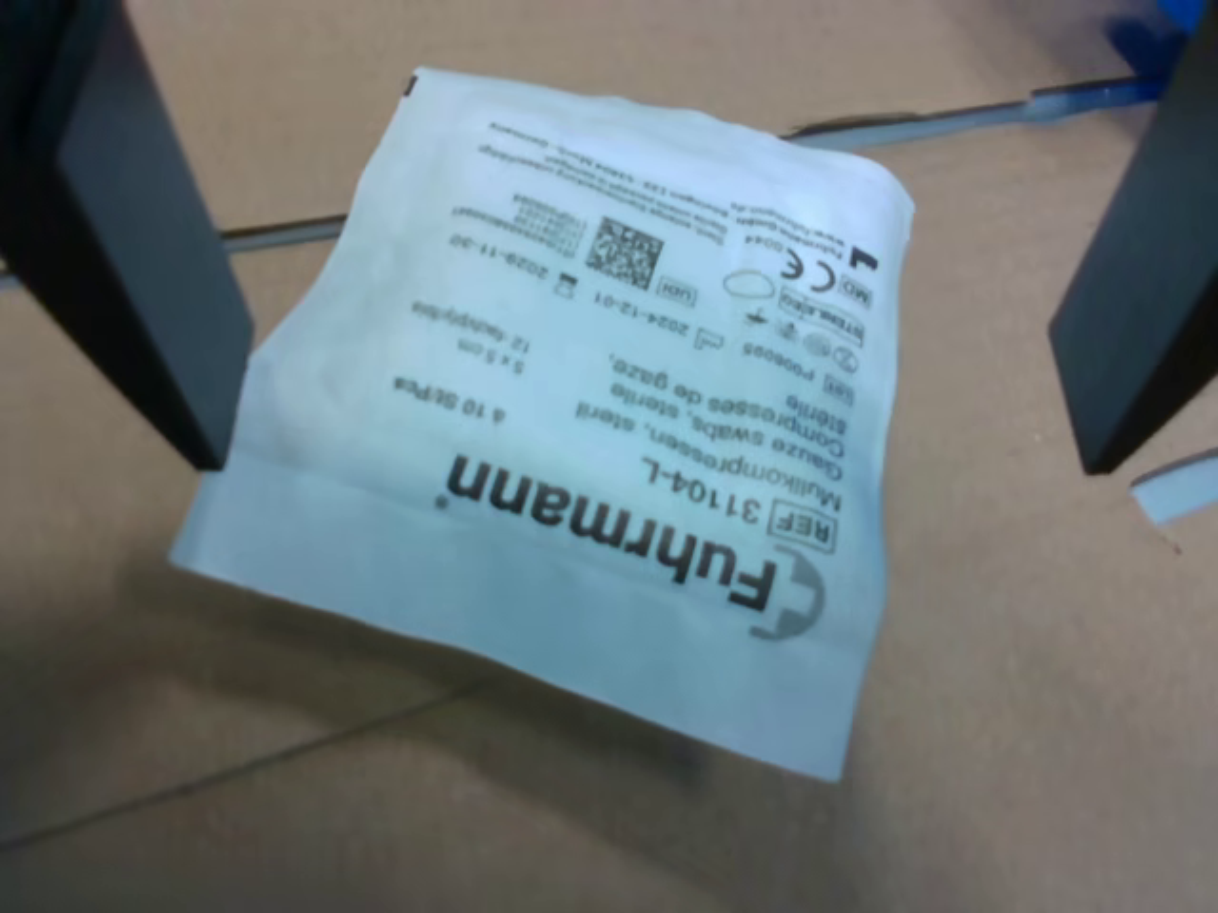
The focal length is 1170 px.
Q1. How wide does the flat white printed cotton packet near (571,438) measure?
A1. 6.9 cm

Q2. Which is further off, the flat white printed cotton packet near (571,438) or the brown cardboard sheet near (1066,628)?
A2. the brown cardboard sheet

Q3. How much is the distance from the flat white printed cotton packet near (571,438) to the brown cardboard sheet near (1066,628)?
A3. 7.8 cm

